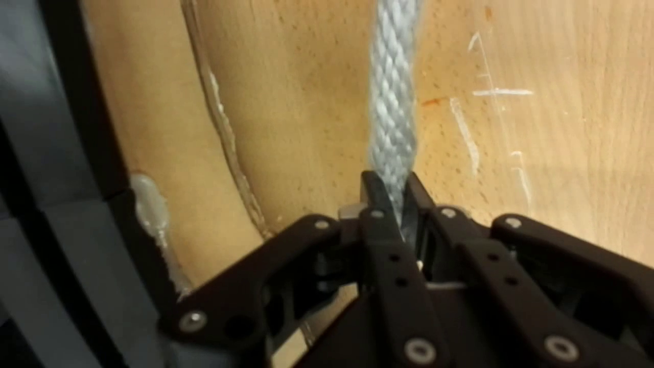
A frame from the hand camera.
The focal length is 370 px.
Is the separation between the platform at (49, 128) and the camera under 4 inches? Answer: no
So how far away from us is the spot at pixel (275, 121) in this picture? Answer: ~7.9 inches
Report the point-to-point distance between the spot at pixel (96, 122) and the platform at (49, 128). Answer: ~0.6 inches
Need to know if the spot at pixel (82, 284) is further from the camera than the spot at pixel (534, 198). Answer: no
